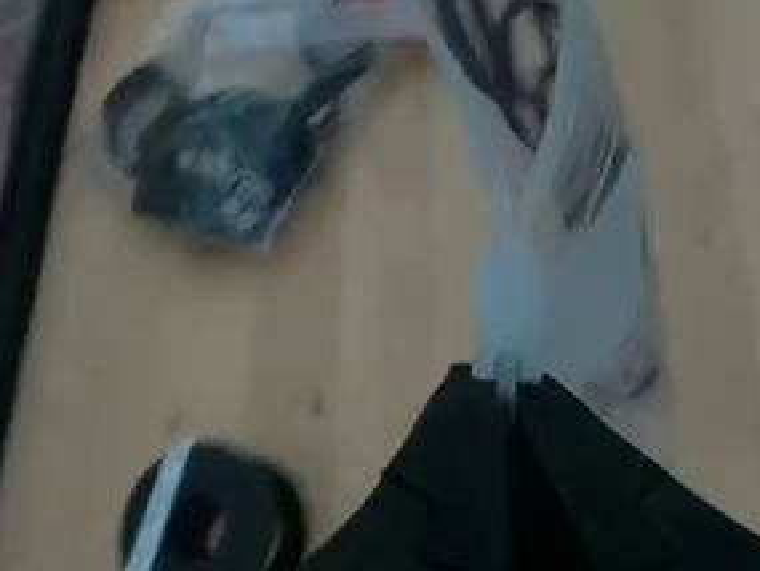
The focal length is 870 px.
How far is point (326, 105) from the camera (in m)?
0.414
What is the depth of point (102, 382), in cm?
40.8
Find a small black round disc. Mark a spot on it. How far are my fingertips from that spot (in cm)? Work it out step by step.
Where the fingertips would meet: pixel (512, 401), depth ≈ 11.0 cm
Small black round disc: pixel (214, 518), depth ≈ 33.2 cm
Ahead = object depth − fingertip depth = 33.2 − 11.0 = 22.2 cm
Right of the fingertips ≈ -9.4 cm
Down from the fingertips ≈ 8.4 cm
Distance = √(ahead² + right² + down²) = √(22.2² + (-9.4)² + 8.4²) = 25.5 cm
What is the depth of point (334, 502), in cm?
35.2
